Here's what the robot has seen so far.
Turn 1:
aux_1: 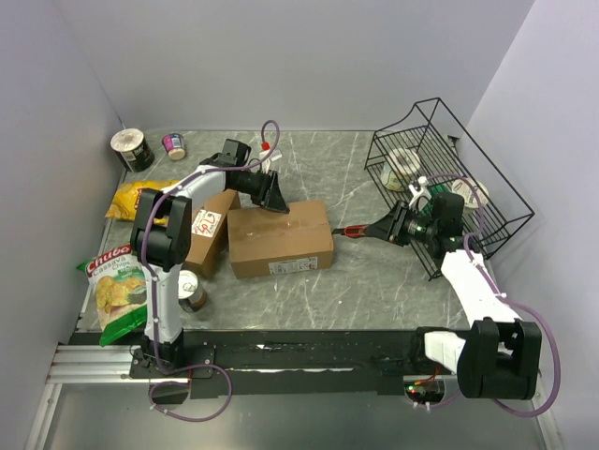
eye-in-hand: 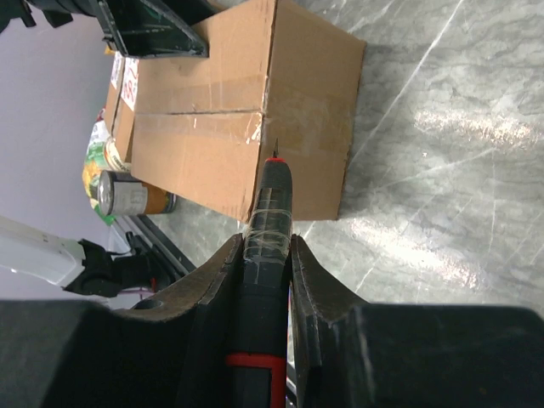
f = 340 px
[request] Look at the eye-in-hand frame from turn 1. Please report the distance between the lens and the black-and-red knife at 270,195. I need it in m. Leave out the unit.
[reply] 0.155
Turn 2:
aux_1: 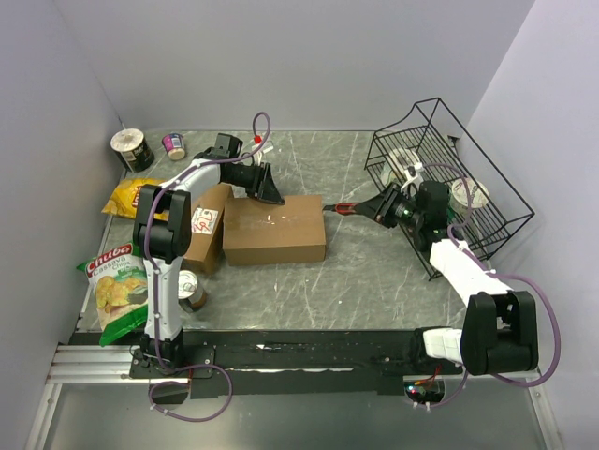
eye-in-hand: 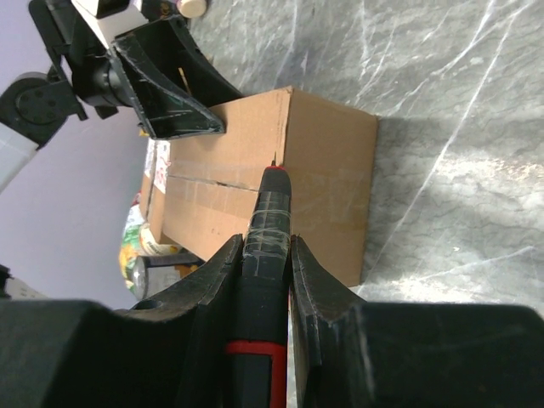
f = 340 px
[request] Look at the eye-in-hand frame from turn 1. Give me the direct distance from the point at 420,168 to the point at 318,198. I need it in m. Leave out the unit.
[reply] 0.084
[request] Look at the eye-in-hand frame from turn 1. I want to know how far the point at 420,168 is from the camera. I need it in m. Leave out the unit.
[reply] 0.254
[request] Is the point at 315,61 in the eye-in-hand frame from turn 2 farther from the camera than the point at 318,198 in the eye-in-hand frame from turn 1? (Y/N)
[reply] Y
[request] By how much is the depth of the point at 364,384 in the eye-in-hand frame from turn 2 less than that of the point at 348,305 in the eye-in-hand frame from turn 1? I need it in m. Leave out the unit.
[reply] 0.040
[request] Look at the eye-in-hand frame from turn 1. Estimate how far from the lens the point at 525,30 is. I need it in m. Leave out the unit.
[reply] 0.204
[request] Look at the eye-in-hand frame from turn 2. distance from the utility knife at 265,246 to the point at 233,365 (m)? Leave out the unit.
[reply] 0.045
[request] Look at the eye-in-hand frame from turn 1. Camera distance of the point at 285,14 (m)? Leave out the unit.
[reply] 0.228
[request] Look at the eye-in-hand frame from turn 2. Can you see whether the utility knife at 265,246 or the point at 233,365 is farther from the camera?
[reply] utility knife at 265,246
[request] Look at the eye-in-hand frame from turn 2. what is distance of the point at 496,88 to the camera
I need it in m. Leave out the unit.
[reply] 0.226
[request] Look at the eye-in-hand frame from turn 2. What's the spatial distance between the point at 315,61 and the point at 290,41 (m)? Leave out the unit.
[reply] 0.067
